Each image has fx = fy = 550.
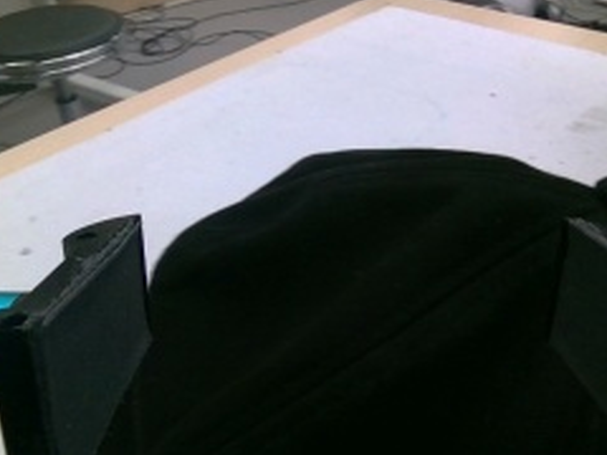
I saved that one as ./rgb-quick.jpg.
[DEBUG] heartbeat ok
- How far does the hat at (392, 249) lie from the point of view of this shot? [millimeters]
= 164
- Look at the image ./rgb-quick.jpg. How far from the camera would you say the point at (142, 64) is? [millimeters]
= 2187
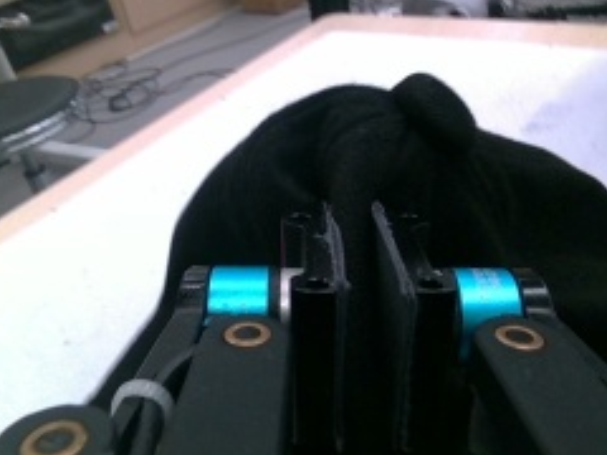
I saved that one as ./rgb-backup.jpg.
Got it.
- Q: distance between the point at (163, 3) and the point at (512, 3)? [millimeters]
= 1766
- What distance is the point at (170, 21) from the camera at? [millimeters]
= 2932
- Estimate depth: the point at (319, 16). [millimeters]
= 1398
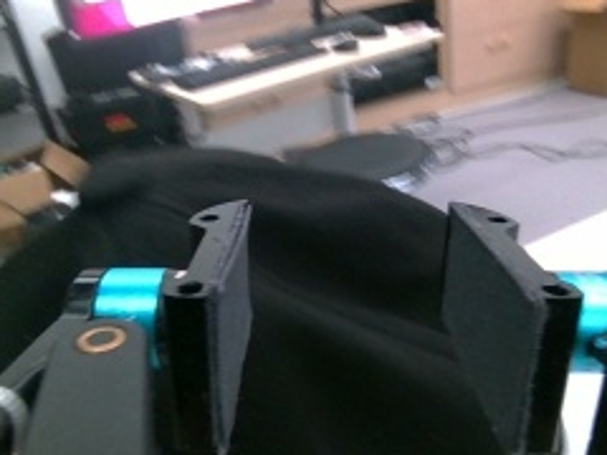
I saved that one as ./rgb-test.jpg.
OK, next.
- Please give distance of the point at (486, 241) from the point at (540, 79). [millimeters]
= 3368
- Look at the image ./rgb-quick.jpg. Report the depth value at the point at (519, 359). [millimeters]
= 151
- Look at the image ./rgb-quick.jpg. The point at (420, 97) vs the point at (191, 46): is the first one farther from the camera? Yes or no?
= no
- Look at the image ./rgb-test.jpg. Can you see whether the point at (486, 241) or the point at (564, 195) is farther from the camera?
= point at (564, 195)
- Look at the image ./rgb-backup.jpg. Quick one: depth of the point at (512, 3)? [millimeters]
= 2026
